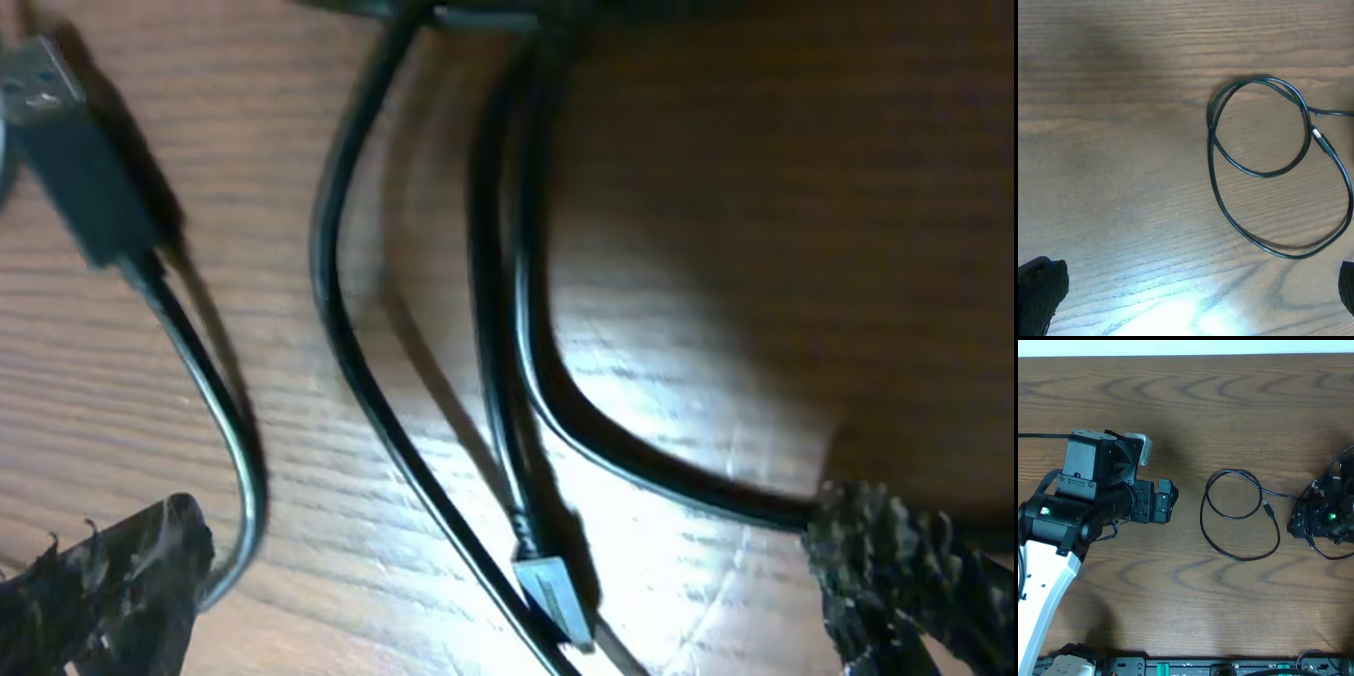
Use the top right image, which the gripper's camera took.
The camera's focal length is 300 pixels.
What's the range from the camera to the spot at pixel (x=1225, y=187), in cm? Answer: 33.0
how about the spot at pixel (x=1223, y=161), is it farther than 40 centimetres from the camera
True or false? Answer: false
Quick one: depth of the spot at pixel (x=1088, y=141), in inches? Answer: 12.0
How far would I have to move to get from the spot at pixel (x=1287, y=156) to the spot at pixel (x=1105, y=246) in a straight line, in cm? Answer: 22.4
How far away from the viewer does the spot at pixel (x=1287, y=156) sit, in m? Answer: 0.352
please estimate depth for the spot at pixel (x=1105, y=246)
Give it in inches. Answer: 11.6
